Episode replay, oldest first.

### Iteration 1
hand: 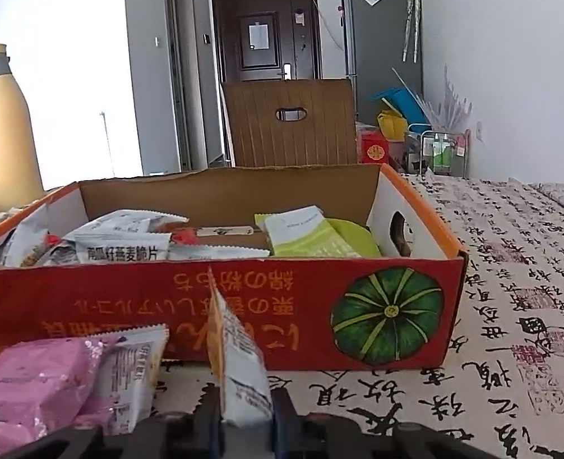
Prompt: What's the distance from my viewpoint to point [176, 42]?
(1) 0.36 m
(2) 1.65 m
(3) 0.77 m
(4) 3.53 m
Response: (4)


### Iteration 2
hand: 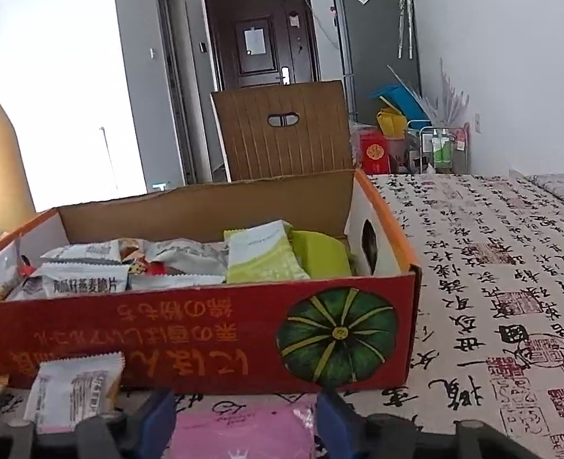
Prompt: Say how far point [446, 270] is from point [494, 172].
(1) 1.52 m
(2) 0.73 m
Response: (1)

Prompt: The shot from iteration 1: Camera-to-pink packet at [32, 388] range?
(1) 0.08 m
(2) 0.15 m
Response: (2)

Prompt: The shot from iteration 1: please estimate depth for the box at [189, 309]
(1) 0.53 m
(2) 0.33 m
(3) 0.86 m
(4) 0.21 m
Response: (4)

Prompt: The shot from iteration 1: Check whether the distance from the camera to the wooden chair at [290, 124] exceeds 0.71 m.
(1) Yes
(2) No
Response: (1)

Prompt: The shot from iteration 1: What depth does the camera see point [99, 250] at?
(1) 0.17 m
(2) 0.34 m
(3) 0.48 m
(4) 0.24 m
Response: (4)

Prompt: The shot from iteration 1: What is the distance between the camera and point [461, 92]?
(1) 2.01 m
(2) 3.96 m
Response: (1)

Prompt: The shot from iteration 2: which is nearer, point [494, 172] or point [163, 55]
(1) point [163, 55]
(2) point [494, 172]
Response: (2)

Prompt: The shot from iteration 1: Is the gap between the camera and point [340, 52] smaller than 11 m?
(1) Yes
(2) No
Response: (1)

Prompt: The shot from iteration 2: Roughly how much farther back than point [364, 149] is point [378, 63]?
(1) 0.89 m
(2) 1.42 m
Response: (1)

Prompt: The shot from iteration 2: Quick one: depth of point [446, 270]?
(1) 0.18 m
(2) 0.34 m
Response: (2)

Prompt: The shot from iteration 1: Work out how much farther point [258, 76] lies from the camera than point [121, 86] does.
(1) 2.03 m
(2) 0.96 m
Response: (1)

